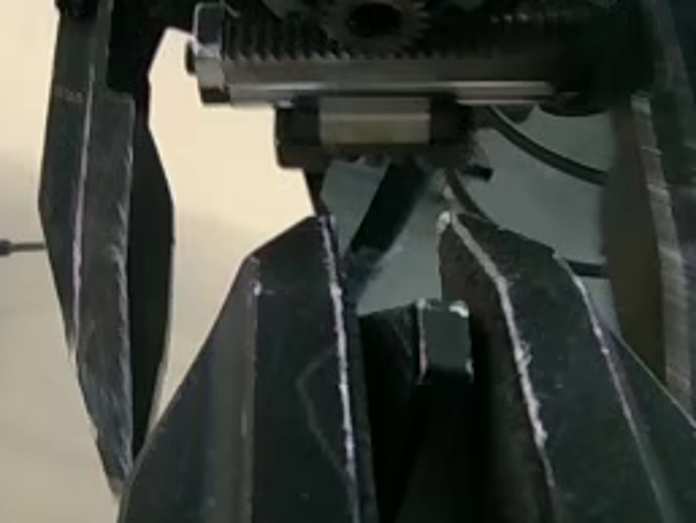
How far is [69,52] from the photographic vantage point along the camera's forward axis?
0.146m

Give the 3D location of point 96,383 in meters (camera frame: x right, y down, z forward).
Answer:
(-0.029, 0.014, 0.124)

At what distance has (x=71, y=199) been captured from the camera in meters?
0.133

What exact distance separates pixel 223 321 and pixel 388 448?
1.5 cm

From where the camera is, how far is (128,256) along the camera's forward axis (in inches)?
5.13

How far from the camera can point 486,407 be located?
0.075 metres

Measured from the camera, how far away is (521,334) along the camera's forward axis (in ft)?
0.245

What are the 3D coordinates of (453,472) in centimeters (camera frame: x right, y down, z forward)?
(0.7, 1.5, 7.6)

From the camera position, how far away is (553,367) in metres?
0.072

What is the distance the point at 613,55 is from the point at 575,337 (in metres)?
0.082

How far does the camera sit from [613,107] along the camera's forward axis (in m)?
0.145

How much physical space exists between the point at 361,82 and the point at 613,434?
10.3 centimetres

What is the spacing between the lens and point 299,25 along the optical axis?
15.7cm

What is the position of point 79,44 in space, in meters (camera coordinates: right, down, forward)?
(-0.038, -0.031, 0.147)

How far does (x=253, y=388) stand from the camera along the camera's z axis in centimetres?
6.5
